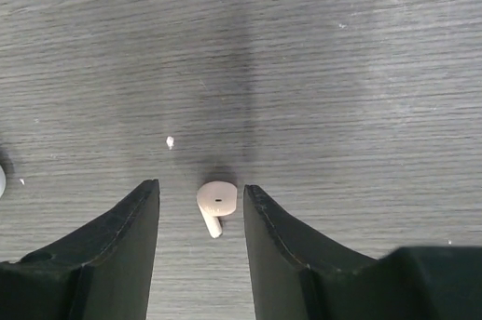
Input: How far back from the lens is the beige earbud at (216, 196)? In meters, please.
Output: 0.155 meters
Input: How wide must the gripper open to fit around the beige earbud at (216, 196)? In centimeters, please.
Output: 1.5 centimeters
